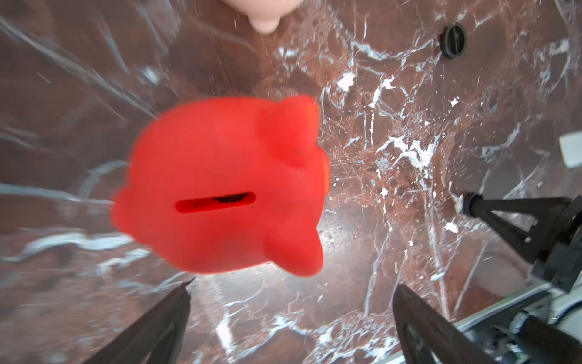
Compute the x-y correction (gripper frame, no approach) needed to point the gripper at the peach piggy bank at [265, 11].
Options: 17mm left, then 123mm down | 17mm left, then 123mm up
17mm left, then 123mm up
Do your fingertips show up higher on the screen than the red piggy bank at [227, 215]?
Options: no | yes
no
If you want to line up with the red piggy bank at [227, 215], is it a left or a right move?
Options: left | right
left
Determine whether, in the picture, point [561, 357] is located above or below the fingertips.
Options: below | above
below
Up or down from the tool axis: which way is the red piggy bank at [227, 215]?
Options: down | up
up
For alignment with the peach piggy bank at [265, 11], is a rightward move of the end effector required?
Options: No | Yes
No
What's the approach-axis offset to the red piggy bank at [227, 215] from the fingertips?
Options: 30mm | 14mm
14mm
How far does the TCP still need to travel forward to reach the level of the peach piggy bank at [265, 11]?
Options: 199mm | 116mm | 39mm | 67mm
116mm
